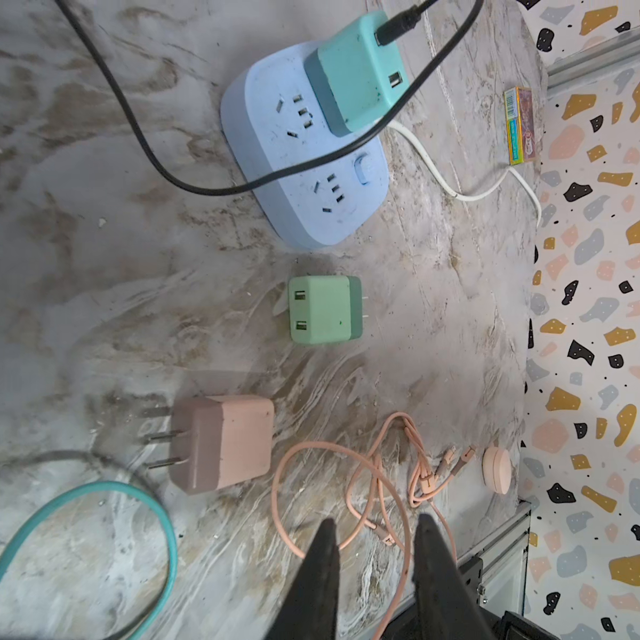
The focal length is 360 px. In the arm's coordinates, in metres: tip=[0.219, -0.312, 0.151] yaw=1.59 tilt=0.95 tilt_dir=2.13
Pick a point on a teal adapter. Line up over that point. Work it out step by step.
Teal adapter: at (355, 68)
Spot straight below the gripper: (181, 441)
Gap right in the image ≈ 0.069 m
Gap up in the image ≈ 0.174 m
Image right, in the arm's axes = (cos(yaw), sin(yaw)) = (cos(1.59), sin(1.59)) = (-0.019, 1.000)
Image up, in the arm's axes = (-sin(yaw), cos(yaw)) = (-1.000, -0.019)
Move = gap right × image right + gap up × image up = 0.069 × (-0.019, 1.000) + 0.174 × (-1.000, -0.019) = (-0.175, 0.066) m
New position = tip + move = (0.219, -0.312) + (-0.175, 0.066) = (0.044, -0.246) m
Distance to move = √((-0.175)² + 0.066²) = 0.187 m
Lined up before the move (within 0.02 m)? 0.187 ≥ 0.02, so no
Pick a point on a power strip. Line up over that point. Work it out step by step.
Power strip: at (316, 205)
Spot straight below the gripper: (181, 441)
Gap right in the image ≈ 0.073 m
Gap up in the image ≈ 0.116 m
Image right, in the arm's axes = (cos(yaw), sin(yaw)) = (cos(1.59), sin(1.59)) = (-0.019, 1.000)
Image up, in the arm's axes = (-sin(yaw), cos(yaw)) = (-1.000, -0.019)
Move = gap right × image right + gap up × image up = 0.073 × (-0.019, 1.000) + 0.116 × (-1.000, -0.019) = (-0.117, 0.071) m
New position = tip + move = (0.219, -0.312) + (-0.117, 0.071) = (0.102, -0.241) m
Distance to move = √((-0.117)² + 0.071²) = 0.137 m
Lined up before the move (within 0.02 m)? 0.137 ≥ 0.02, so no
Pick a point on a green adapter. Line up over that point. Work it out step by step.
Green adapter: at (327, 298)
Spot straight below the gripper: (181, 441)
Gap right in the image ≈ 0.085 m
Gap up in the image ≈ 0.064 m
Image right, in the arm's axes = (cos(yaw), sin(yaw)) = (cos(1.59), sin(1.59)) = (-0.019, 1.000)
Image up, in the arm's axes = (-sin(yaw), cos(yaw)) = (-1.000, -0.019)
Move = gap right × image right + gap up × image up = 0.085 × (-0.019, 1.000) + 0.064 × (-1.000, -0.019) = (-0.066, 0.084) m
New position = tip + move = (0.219, -0.312) + (-0.066, 0.084) = (0.153, -0.228) m
Distance to move = √((-0.066)² + 0.084²) = 0.107 m
Lined up before the move (within 0.02 m)? 0.107 ≥ 0.02, so no
